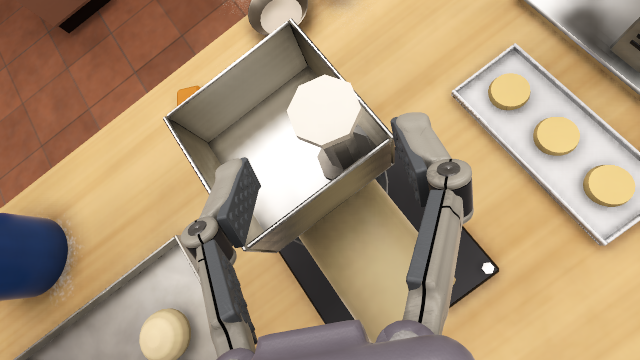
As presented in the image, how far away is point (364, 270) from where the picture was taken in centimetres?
23.9

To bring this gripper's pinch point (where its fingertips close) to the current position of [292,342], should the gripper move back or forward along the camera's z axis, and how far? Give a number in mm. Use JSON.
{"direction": "back", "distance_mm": 66}

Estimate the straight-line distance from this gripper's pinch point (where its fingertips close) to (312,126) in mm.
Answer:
47

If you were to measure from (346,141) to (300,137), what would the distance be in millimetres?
36

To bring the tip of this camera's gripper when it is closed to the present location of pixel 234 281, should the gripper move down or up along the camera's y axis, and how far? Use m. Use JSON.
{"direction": "down", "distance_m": 0.032}

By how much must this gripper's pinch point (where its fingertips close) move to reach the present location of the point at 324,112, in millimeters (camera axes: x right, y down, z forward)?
(1, -30, 41)

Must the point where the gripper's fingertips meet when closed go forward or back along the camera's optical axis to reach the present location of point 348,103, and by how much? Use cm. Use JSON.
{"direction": "forward", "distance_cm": 4.0}

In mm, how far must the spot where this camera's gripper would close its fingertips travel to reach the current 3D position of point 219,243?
45

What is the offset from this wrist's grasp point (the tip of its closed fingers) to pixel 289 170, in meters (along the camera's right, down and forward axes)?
(-0.024, -0.004, 0.135)

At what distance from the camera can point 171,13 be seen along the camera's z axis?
69.44 inches

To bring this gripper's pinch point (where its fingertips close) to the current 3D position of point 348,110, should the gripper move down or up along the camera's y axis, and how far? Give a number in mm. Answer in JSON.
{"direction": "up", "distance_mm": 30}

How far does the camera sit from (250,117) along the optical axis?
0.282 metres

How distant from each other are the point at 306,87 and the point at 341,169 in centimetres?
8.0

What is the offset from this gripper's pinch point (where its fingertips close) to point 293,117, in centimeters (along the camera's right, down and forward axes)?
(-1.4, -2.8, 4.4)

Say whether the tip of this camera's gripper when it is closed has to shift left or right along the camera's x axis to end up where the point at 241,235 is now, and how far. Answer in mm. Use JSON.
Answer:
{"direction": "left", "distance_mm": 28}

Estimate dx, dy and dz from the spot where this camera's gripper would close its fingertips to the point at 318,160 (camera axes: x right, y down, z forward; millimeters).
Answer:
(-2, -11, 132)

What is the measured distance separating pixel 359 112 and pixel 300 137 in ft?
0.102

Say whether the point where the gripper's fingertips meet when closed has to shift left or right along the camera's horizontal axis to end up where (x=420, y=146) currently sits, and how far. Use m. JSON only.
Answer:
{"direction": "right", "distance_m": 0.031}

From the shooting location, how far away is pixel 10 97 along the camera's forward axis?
186.6 centimetres

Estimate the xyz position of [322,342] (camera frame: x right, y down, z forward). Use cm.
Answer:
(0.0, 2.9, 6.1)
